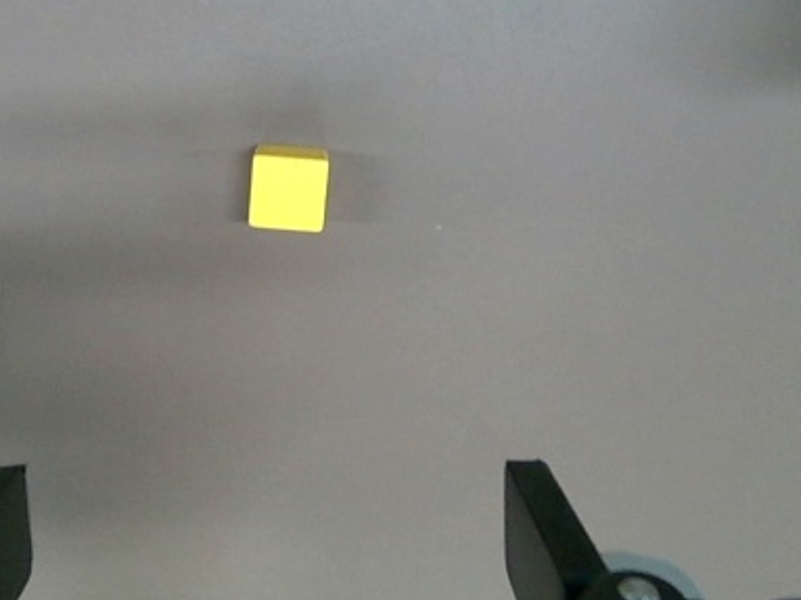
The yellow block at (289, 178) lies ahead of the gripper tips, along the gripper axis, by 37.6 centimeters.
